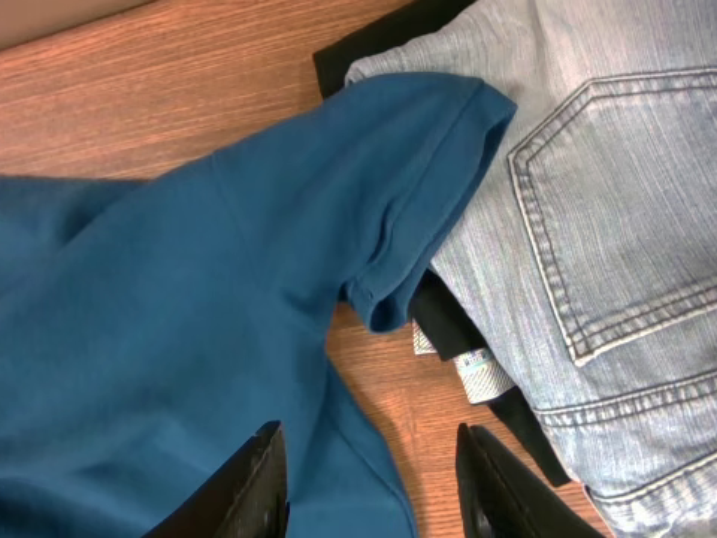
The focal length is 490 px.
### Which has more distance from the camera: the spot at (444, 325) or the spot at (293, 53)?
The more distant is the spot at (293, 53).

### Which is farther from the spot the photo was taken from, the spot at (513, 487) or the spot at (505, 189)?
It's the spot at (505, 189).

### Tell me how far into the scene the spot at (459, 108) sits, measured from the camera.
It's about 0.21 meters away.

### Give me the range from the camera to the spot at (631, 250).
Roughly 0.24 meters.

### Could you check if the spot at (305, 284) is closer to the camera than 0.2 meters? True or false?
false

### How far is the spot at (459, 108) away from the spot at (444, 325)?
Just about 0.11 meters.

